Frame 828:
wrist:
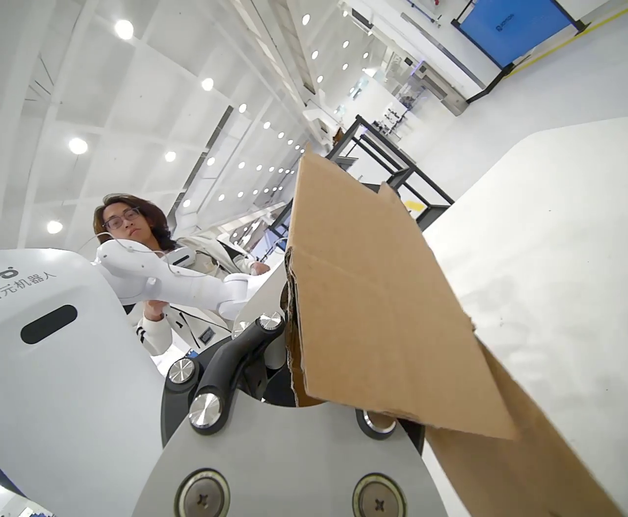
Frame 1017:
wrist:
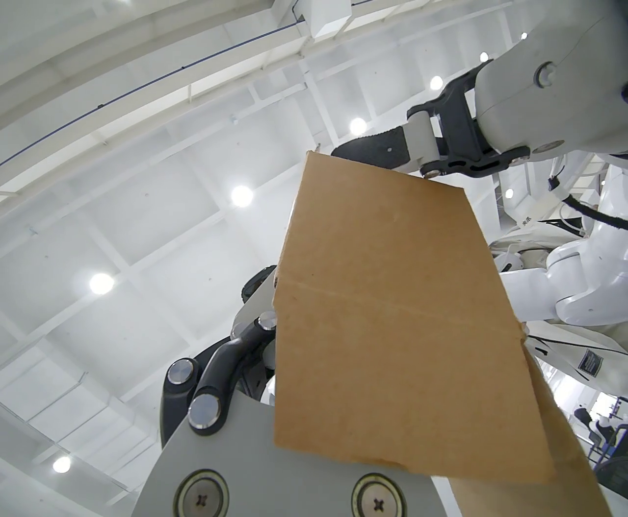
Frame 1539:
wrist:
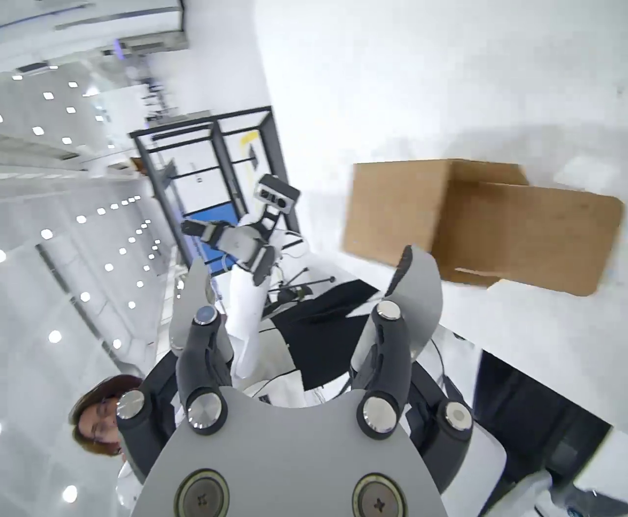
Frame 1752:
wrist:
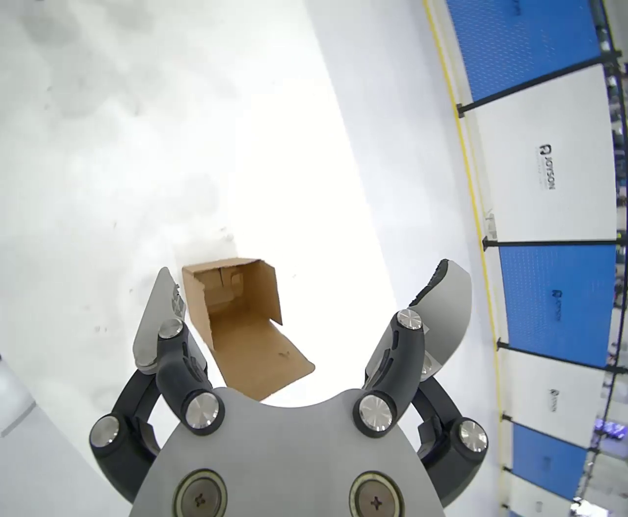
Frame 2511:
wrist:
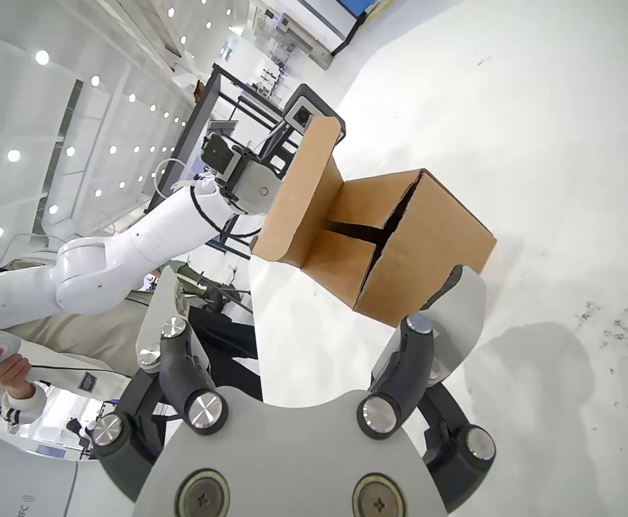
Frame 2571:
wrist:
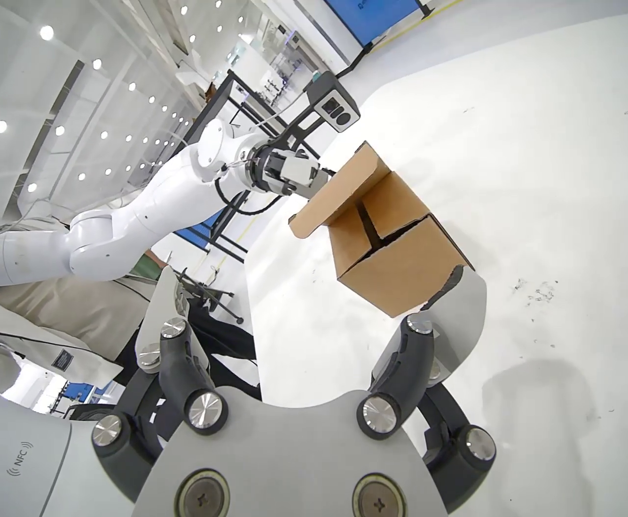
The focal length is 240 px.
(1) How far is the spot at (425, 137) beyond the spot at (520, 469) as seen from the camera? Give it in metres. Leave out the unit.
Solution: 0.22
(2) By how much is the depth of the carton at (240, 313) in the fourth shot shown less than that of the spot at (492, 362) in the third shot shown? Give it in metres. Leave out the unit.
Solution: 0.29
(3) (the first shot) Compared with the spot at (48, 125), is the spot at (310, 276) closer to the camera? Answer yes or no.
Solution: yes
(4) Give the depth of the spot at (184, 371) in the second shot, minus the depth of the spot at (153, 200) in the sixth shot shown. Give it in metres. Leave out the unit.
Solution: -0.29
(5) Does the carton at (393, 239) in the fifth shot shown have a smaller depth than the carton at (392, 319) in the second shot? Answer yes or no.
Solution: no
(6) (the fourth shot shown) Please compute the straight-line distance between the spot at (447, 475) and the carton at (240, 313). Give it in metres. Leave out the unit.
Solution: 0.30
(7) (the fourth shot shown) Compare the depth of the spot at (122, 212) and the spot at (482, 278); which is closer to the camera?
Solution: spot at (122, 212)
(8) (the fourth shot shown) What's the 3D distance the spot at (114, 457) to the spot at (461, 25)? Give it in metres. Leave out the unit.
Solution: 2.93
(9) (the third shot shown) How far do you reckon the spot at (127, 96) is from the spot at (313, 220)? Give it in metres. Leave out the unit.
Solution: 4.81
